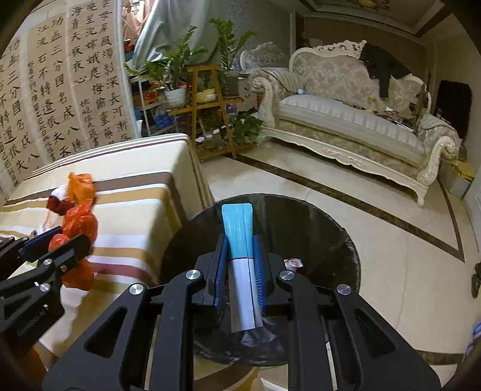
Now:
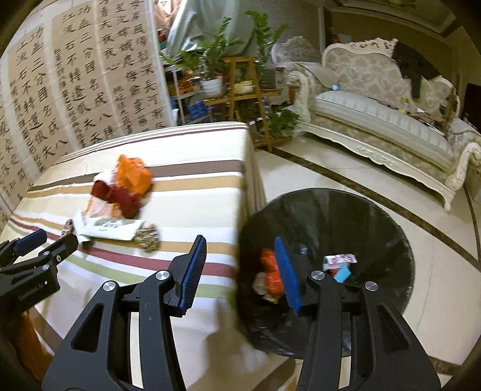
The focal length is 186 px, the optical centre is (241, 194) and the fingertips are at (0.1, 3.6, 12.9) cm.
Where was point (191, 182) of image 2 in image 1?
[125, 195]
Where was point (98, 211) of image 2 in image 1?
[53, 223]
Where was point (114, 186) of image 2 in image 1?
[63, 201]
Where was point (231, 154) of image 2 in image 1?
[164, 166]
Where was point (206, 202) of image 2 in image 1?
[131, 212]
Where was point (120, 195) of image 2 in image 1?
[67, 208]
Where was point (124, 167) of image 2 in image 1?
[72, 183]
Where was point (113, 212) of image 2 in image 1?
[63, 223]
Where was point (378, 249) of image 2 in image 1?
[322, 253]
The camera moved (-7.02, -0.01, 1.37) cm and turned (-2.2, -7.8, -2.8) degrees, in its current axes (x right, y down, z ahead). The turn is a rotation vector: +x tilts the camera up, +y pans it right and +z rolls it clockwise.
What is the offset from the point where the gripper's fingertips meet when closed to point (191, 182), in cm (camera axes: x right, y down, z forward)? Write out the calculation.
In image 1: (125, 195)
Lens distortion: too large to triangulate
Depth: about 23.9 cm
Right of the camera = (x - centre x) * depth / focal length = (191 - 241) * 23.9 / 186 = -6.4 cm
Down from the camera = (y - centre y) * depth / focal length = (182 - 194) * 23.9 / 186 = -1.5 cm
From the fingertips = (right, down, depth) - fingertips = (-6.4, -1.5, 23.9) - (0.1, 3.6, 12.9) = (-6.5, -5.1, 11.0) cm
Would closing now pinch that exact spot? no
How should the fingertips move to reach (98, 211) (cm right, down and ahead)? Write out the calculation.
In image 1: (53, 223)
Lens distortion: too large to triangulate
Depth: about 19.1 cm
Right of the camera: about -18.9 cm
Down from the camera: about 2.3 cm
From the fingertips = (right, down, depth) - fingertips = (-18.9, 2.3, 19.1) - (0.1, 3.6, 12.9) = (-19.0, -1.3, 6.2) cm
Would closing now pinch that exact spot? no
